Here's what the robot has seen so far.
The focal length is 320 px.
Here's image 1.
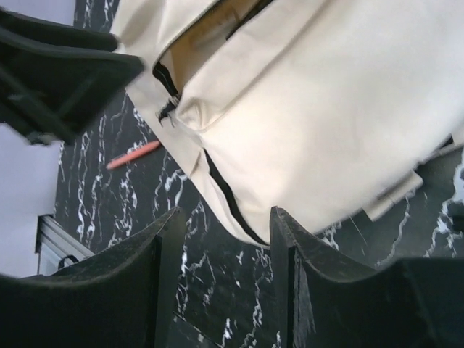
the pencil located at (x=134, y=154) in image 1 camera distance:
0.51 m
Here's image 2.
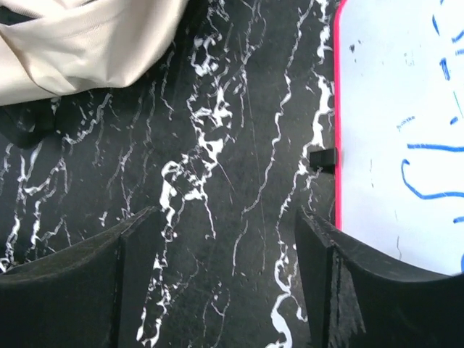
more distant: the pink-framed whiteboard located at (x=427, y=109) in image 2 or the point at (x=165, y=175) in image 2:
the point at (x=165, y=175) in image 2
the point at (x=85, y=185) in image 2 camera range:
0.36 m
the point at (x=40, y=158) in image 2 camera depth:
0.39 m
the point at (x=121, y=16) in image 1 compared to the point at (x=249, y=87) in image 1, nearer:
the point at (x=249, y=87) in image 1
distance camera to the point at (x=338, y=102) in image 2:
0.25 m
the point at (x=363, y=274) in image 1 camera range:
0.07 m
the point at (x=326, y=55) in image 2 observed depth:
0.28 m
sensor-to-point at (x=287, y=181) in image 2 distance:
0.28 m
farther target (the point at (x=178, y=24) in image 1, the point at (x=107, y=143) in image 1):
the point at (x=107, y=143) in image 1
